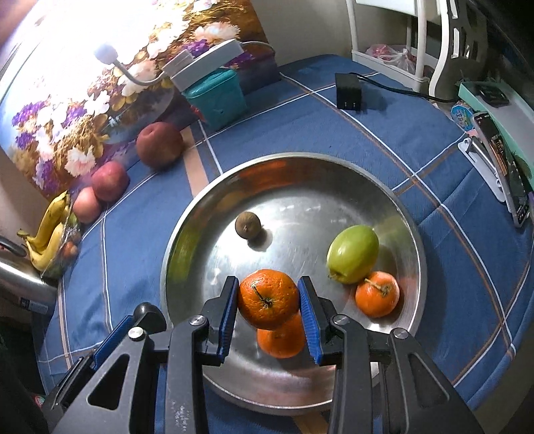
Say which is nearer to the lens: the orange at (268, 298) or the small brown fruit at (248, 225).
the orange
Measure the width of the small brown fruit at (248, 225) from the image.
about 2.7 centimetres
